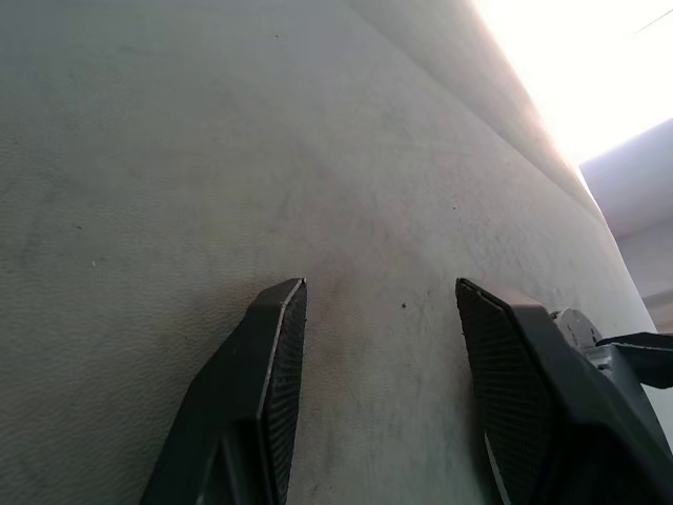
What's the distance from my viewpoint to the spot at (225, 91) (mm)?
131
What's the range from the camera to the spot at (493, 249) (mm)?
235
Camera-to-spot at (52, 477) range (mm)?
64
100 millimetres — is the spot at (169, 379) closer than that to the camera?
yep
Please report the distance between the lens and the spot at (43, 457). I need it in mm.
65
